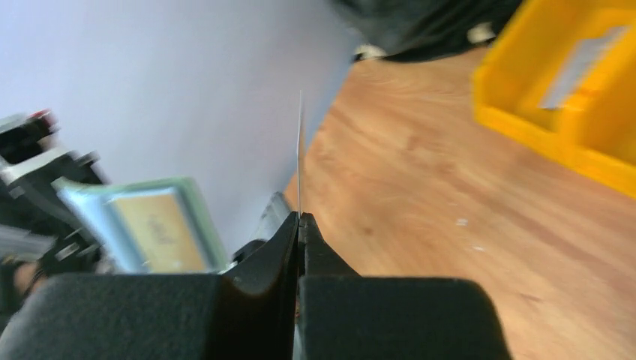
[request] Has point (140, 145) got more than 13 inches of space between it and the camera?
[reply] yes
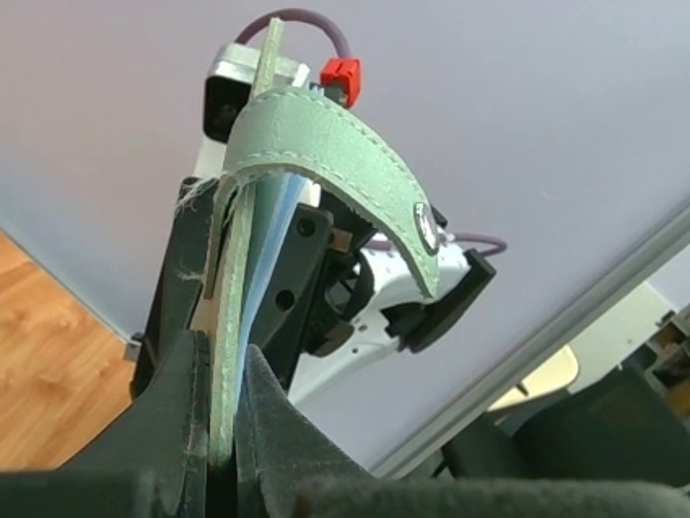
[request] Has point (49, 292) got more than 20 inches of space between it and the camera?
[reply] yes
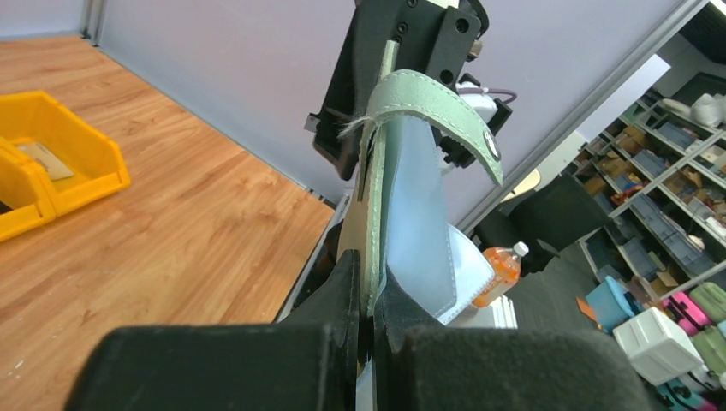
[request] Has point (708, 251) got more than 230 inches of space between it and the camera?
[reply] no
